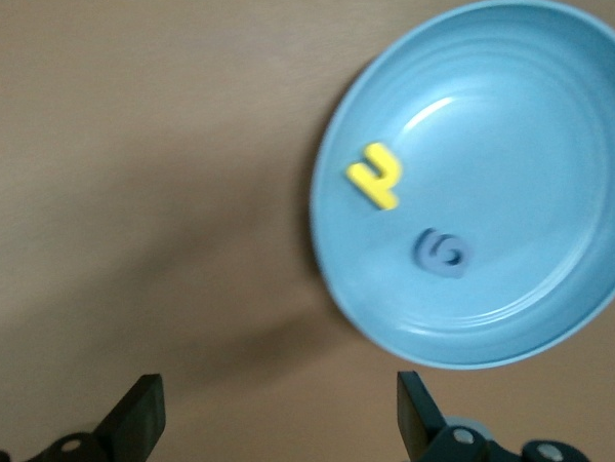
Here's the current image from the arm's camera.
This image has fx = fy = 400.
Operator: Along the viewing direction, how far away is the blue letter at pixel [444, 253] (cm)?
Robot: 22.9 cm.
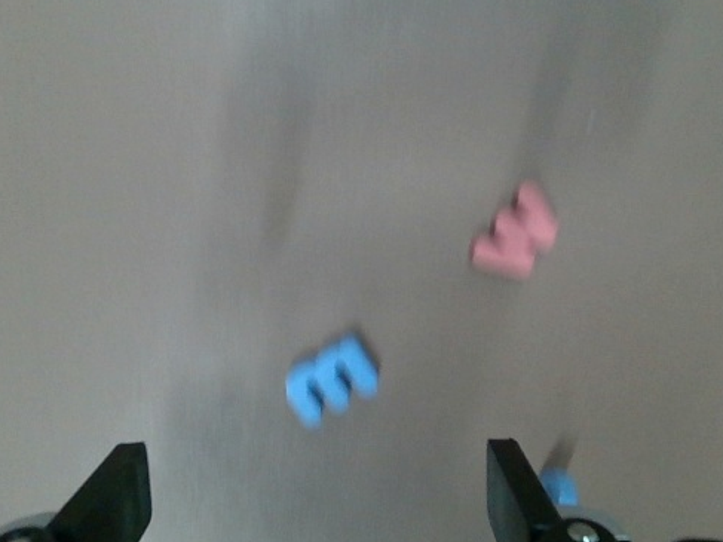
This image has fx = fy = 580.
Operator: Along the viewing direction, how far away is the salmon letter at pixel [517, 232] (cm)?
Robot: 23.0 cm.
